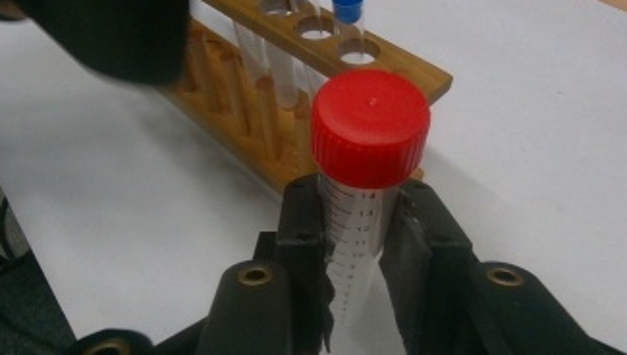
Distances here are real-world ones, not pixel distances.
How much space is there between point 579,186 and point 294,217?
0.815ft

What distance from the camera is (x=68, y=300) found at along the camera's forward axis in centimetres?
21.9

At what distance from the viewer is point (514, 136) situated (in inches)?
11.45

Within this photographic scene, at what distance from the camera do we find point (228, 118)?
0.28m

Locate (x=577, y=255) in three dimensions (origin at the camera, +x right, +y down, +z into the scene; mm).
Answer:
(149, 44, 233)

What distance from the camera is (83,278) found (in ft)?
0.74

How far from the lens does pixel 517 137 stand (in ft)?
0.95

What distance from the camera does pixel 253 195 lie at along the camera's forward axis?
26.1cm

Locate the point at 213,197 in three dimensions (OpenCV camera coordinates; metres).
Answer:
(-0.062, 0.013, 0.260)

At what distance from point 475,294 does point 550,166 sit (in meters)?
0.24

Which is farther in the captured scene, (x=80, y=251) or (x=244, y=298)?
(x=80, y=251)

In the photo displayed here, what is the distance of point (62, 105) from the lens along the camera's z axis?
0.31 meters

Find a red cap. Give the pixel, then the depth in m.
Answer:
[371,128], 0.063 m

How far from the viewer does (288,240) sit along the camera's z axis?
2.97 inches

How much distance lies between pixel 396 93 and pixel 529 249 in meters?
0.21

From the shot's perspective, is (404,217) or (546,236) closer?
(404,217)

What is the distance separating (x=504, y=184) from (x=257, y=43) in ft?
0.58

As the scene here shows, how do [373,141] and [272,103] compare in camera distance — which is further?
[272,103]
